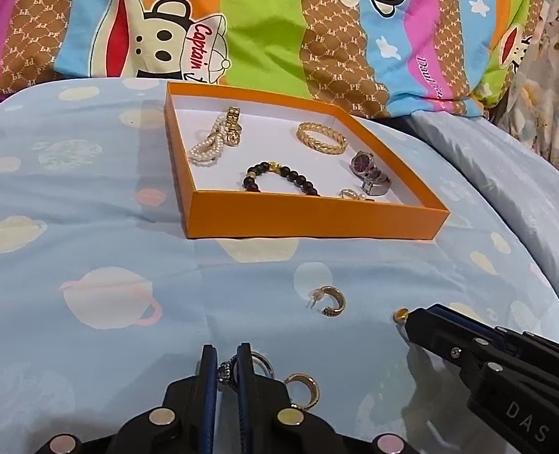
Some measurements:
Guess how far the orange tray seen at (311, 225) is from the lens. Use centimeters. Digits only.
20.1
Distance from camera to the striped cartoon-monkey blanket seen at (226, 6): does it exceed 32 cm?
Yes
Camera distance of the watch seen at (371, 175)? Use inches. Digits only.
11.9
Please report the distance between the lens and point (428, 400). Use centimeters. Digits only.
14.2
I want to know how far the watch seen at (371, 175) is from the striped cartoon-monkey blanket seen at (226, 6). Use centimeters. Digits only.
38.0
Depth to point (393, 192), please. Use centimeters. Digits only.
30.5
